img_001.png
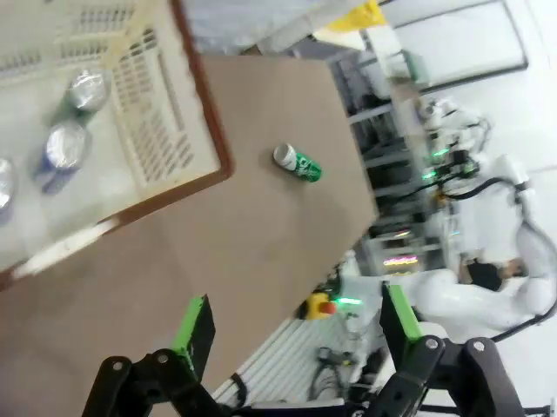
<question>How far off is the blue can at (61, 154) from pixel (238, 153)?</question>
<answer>About 40.7cm.</answer>
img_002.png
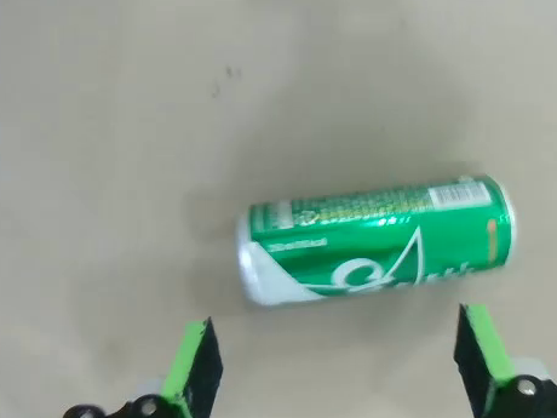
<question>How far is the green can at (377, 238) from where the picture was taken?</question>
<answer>About 19.4cm.</answer>
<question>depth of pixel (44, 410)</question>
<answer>About 29.1cm.</answer>
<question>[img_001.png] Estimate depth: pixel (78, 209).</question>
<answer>About 37.6cm.</answer>
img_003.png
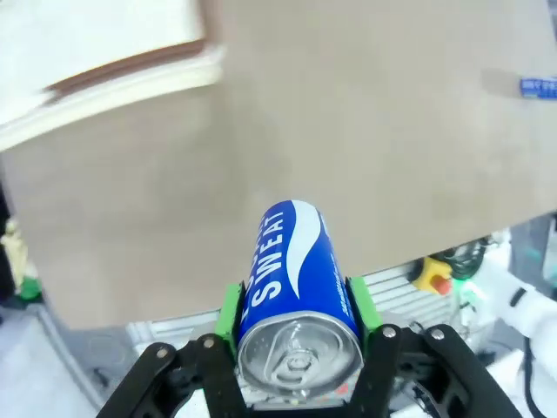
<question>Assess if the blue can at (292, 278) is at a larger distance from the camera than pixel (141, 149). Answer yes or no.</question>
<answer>No.</answer>
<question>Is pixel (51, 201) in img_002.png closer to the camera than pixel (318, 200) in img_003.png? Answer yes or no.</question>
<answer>Yes.</answer>
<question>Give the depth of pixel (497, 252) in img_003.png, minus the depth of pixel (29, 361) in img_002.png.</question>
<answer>46.3cm.</answer>
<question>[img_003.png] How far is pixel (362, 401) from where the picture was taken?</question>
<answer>About 7.7cm.</answer>
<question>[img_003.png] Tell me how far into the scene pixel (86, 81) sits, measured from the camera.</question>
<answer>About 35.8cm.</answer>
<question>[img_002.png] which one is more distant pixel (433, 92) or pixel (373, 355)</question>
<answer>Pixel (373, 355).</answer>
